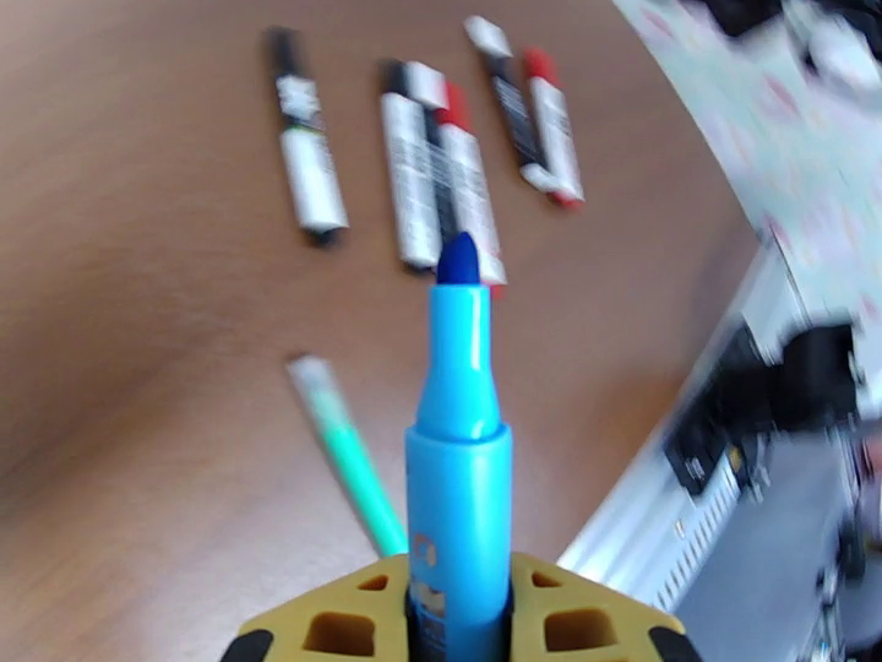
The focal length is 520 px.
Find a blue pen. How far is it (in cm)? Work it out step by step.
Location: (457, 443)
Edges: (406, 452), (511, 452)
Size in the image = 511 - 406 = 105 px
Actual size ≈ 1.4 cm
Depth = focal length * actual size / size in the image = 520 * 1.4 / 105 = 6.9 cm
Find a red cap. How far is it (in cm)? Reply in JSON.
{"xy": [539, 64], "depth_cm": 38.1}
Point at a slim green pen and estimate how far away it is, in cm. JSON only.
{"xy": [311, 373], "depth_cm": 23.9}
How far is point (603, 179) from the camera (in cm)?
40.4
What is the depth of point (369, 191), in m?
0.28
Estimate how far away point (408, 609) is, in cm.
7.0
